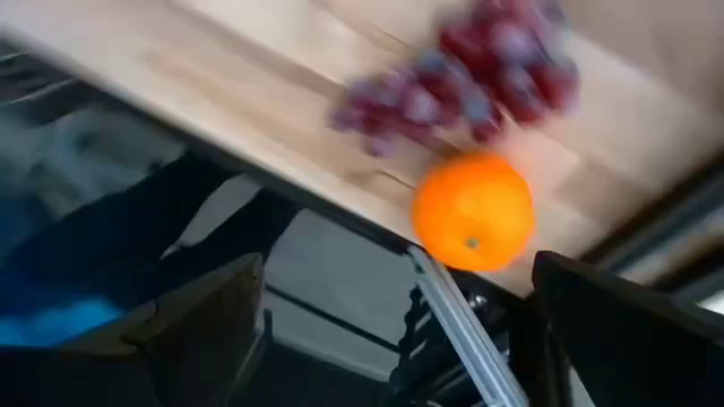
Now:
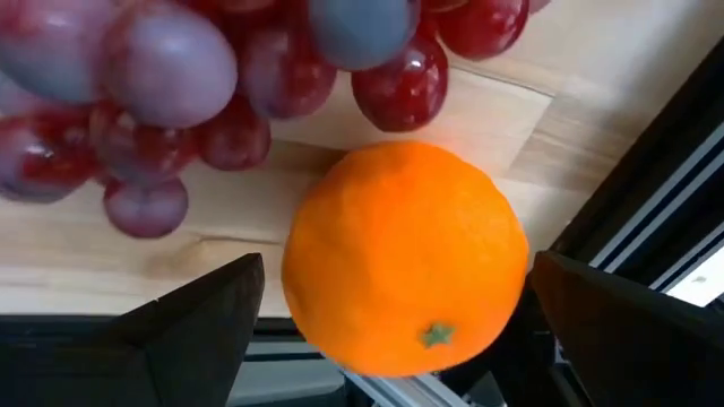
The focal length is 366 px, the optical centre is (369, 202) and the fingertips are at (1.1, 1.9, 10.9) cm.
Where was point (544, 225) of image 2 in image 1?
[573, 241]
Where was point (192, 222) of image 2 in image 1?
[381, 160]
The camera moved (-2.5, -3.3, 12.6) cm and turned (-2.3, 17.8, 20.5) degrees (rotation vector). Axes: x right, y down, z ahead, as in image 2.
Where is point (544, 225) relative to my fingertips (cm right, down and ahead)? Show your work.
In image 1: (573, 241)
Lens distortion: small
Corrected for the turn = (573, 241) rotated by (2.3, -17.8, -20.5) degrees = (443, 176)
Shift in x = 443 - 544 = -101 px
Pixels from centre = 443 - 369 = 74 px
Depth = (focal length * move right - pixels from centre * move ahead) / shift = (366 * (-2.5) - 74 * 12.6) / (-101) = (-915 - 932.4) / (-101) = -1847.4 / (-101) = 18.3 cm
Right of the camera = (x - centre x) * depth / focal length = (544 - 369) * 18.3 / 366 = 8.8 cm
Down from the camera = (y - centre y) * depth / focal length = (225 - 202) * 18.3 / 366 = 1.2 cm
Offset = (right, down, depth) - fingertips = (8.8, 1.2, 18.3) - (1.1, 1.9, 10.9) = (7.7, -0.7, 7.4) cm
Would closing now pinch that exact spot? no
